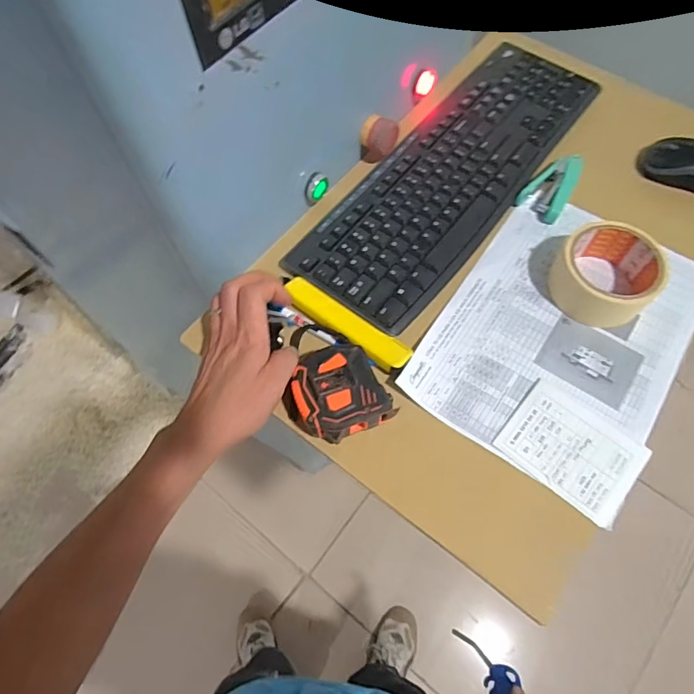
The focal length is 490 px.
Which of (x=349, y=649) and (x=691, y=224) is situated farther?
(x=349, y=649)

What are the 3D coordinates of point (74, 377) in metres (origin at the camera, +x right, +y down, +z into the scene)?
(-0.881, 0.099, 1.576)

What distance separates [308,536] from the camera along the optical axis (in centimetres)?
137.5

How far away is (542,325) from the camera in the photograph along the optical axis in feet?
1.549

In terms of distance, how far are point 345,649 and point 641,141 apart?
1288 mm

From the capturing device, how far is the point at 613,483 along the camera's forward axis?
0.401 metres

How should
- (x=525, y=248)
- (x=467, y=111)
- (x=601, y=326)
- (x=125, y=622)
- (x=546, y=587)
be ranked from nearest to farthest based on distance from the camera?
(x=601, y=326) → (x=525, y=248) → (x=467, y=111) → (x=125, y=622) → (x=546, y=587)

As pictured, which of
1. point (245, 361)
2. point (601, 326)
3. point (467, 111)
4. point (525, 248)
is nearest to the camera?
point (245, 361)

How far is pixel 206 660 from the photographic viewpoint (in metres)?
1.277

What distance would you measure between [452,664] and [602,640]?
0.431 metres

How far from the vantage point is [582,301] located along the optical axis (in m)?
0.467

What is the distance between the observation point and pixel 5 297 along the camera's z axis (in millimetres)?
1687

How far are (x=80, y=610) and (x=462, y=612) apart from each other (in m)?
1.170

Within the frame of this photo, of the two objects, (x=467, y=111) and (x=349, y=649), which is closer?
(x=467, y=111)

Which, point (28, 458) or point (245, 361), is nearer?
point (245, 361)

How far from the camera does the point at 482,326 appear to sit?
0.474m

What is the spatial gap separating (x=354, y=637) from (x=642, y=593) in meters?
0.799

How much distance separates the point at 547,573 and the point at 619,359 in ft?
4.068

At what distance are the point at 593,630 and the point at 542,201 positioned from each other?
4.336 ft

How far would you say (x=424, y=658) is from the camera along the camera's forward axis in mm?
1250

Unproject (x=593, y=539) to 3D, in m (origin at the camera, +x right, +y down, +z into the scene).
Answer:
(0.718, 0.559, 1.419)

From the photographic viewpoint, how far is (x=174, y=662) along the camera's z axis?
49.55 inches

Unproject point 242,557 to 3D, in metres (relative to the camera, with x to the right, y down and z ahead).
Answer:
(-0.291, 0.589, 1.361)
